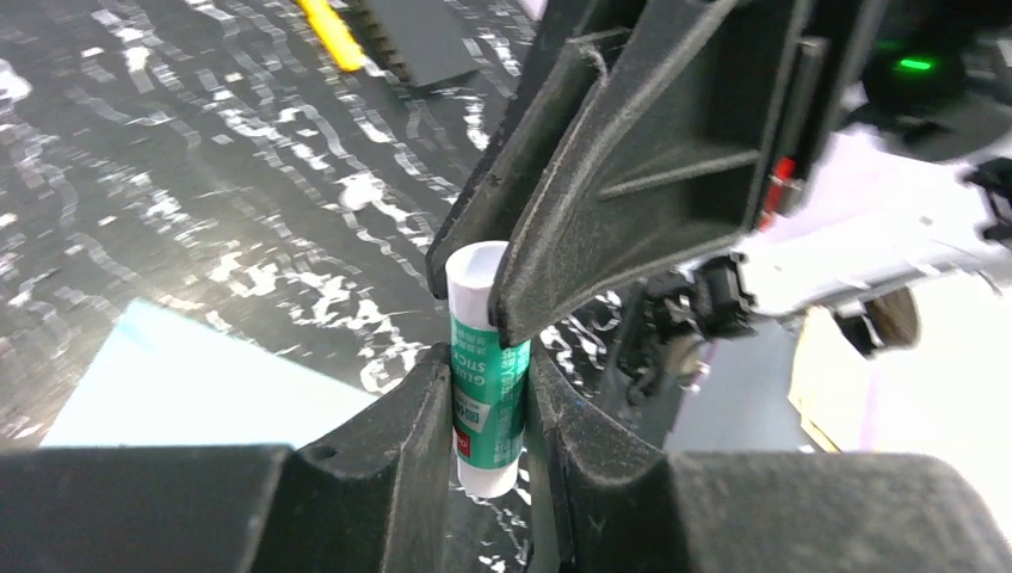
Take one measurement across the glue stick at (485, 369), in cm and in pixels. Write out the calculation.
Actual span: about 1.8 cm
Opposite edges: (452, 371), (526, 367)
Apparent span = sqrt((526 - 452)^2 + (371 - 367)^2) = 74 px
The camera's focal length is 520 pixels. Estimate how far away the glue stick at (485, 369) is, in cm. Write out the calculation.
Depth = focal length * actual span / apparent span = 520 * 1.8 / 74 = 12.6 cm
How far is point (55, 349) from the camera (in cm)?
29.9
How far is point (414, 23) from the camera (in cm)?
51.8
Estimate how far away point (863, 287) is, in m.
0.453
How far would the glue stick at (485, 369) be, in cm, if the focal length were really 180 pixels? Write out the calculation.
Depth = focal length * actual span / apparent span = 180 * 1.8 / 74 = 4.4 cm
